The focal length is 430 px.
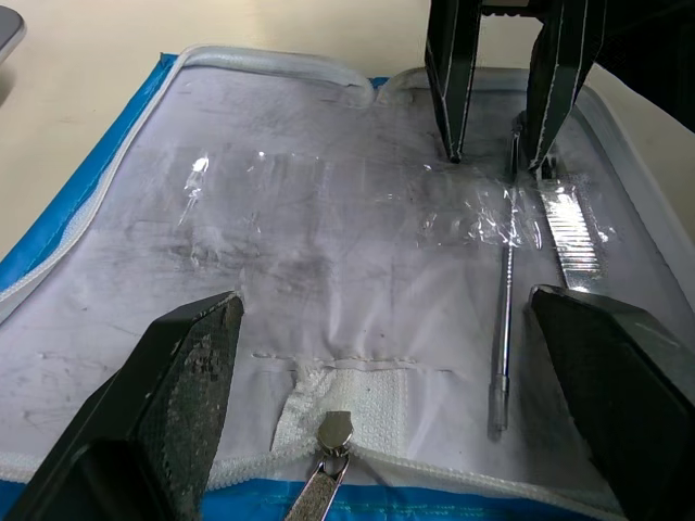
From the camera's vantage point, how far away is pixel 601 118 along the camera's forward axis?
156 mm

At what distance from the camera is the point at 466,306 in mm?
103

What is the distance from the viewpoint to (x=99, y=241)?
115mm

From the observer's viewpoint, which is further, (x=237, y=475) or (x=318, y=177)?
(x=318, y=177)

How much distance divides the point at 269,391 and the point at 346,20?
0.718 ft

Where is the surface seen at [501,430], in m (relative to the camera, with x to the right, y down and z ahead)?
(0.030, 0.033, 0.083)

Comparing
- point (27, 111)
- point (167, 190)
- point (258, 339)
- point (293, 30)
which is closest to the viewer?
point (258, 339)

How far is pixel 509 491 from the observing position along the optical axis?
7.5cm

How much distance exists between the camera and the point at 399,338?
0.319 feet

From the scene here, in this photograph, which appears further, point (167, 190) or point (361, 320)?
point (167, 190)

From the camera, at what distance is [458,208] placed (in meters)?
0.124

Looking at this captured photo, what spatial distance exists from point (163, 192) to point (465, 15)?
107 mm

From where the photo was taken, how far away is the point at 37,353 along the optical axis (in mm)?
91

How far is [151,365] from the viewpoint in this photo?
0.064 metres

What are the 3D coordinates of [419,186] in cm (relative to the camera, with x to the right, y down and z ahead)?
(2.2, -2.2, 13.1)

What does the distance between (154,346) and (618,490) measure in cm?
7.8

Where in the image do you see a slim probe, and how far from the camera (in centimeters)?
(505, 327), 9.9 centimeters

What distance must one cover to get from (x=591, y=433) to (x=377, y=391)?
0.131ft
